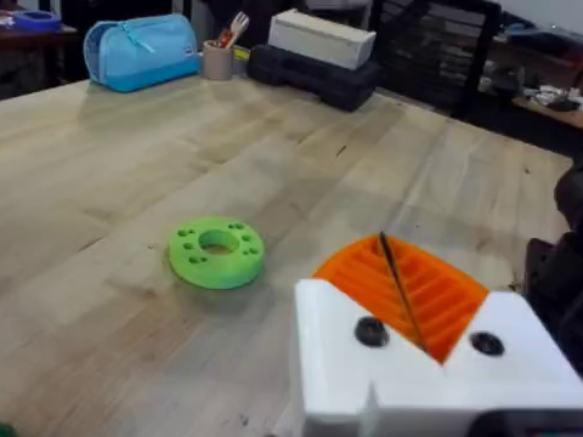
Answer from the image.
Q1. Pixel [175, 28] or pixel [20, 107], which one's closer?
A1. pixel [20, 107]

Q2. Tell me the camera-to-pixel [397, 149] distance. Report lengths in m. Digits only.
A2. 0.732

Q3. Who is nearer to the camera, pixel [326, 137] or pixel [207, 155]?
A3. pixel [207, 155]

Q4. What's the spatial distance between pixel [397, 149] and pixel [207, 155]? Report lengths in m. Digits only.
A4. 0.320

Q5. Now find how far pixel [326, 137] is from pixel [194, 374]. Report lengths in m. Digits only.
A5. 0.483

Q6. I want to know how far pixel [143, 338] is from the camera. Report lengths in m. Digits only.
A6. 0.336

